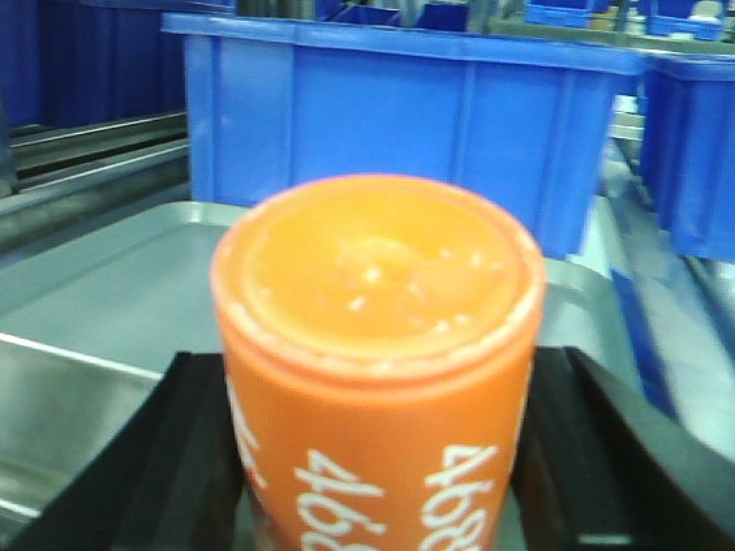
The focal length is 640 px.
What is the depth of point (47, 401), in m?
0.292
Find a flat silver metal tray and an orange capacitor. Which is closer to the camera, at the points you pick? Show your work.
Flat silver metal tray: at (108, 297), depth ≈ 39.5 cm
Orange capacitor: at (378, 356), depth ≈ 7.3 cm
Comparison: 7.3 < 39.5
Closer: orange capacitor
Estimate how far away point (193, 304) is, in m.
0.394
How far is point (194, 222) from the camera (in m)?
0.521
